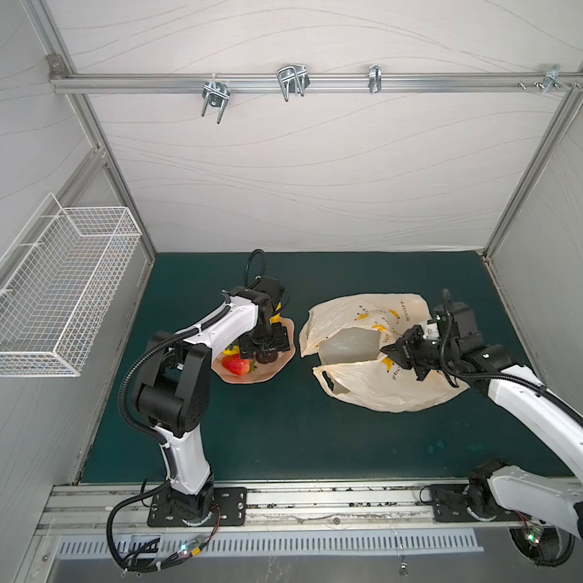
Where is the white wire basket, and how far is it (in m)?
(42, 308), 0.700 m
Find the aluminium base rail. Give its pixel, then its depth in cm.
(70, 510), 75.8 cm
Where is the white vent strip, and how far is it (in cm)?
(118, 547), 71.3 cm
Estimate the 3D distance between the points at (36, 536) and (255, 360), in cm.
55.9
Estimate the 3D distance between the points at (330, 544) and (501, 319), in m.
0.789
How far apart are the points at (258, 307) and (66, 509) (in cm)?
61.3
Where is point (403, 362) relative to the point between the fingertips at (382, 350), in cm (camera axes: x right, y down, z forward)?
2.9, 1.1, -7.7
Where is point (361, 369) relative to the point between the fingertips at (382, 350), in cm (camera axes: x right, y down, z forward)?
-5.7, 3.1, -5.8
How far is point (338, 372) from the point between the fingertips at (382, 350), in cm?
12.6
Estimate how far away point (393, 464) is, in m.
0.813
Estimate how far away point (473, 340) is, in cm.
63.6
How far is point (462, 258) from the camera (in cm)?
126.2
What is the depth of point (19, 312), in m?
0.657
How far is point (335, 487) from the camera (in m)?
0.782
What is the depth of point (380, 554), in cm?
70.2
